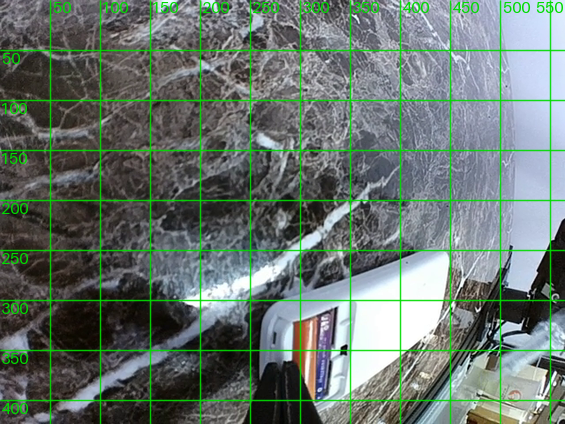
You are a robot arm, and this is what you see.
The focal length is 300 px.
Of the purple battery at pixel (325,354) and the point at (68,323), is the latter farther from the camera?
No.
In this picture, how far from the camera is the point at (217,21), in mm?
I'd say 77 millimetres.
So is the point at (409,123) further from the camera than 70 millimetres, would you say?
Yes.
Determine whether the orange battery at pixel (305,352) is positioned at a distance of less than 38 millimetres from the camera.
No.
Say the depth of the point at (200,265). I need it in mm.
Looks like 85 millimetres.
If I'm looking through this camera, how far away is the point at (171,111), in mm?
It's roughly 74 millimetres from the lens.
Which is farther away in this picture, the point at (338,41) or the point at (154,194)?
The more distant is the point at (338,41).
